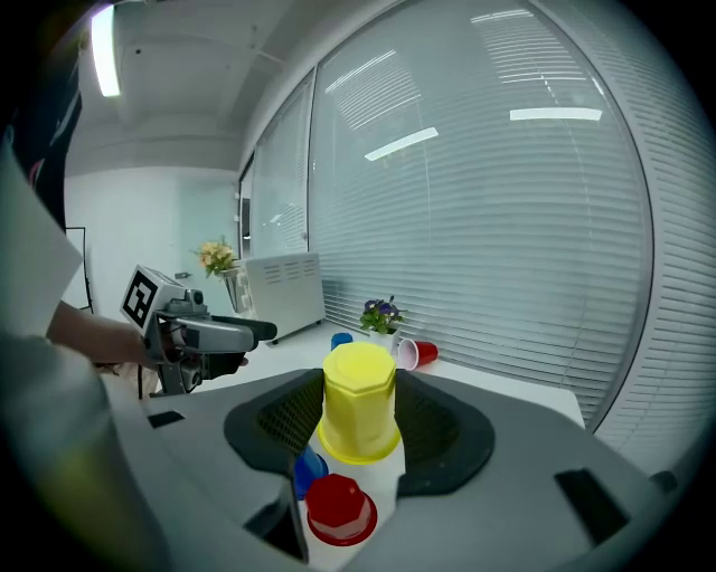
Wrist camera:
A string stretched from the point at (416,229) to the point at (415,392) would measure 0.416 m.
The picture puts the point at (338,163) at a depth of 0.576 m.
Seen from the camera, the point at (416,229) lies at a depth of 0.423 m.
Depth-wise, of the point at (250,333) and the point at (285,213), the nearer is the point at (250,333).
